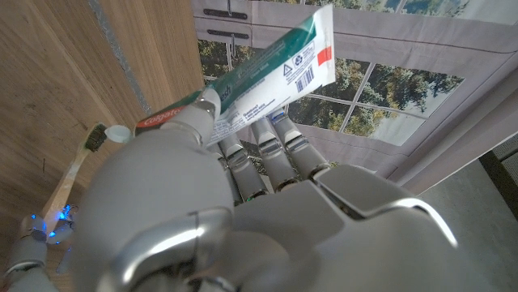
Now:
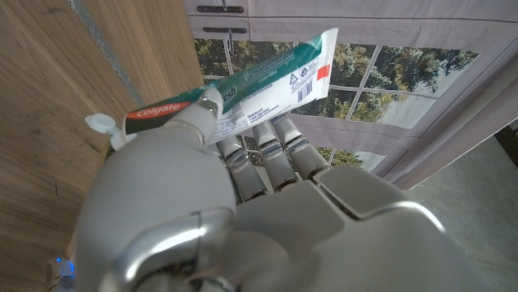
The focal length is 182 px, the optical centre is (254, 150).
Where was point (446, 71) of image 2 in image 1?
[434, 93]
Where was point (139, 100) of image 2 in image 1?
[138, 90]
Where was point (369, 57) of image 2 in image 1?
[363, 73]
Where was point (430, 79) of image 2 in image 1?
[419, 100]
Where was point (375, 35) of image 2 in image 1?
[370, 52]
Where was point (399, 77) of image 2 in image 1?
[390, 95]
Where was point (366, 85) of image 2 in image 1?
[359, 100]
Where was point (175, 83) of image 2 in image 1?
[175, 78]
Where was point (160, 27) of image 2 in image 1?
[166, 24]
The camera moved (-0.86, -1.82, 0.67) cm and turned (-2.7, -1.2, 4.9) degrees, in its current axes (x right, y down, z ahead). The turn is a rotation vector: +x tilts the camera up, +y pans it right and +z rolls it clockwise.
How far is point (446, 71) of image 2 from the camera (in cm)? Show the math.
Match in image 1: (434, 93)
Lens distortion: small, but non-square pixels can throw off triangulation
Depth by eye ~ 42.8 cm
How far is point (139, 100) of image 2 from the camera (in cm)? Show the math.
Match in image 1: (138, 90)
Lens distortion: small
Without the rotation = (138, 90) rotated by (2.7, 1.2, -4.9) degrees = (137, 91)
Parallax in y = 91 - 100 = -9 px, too small to triangulate
Depth by eye ~ 37.8 cm
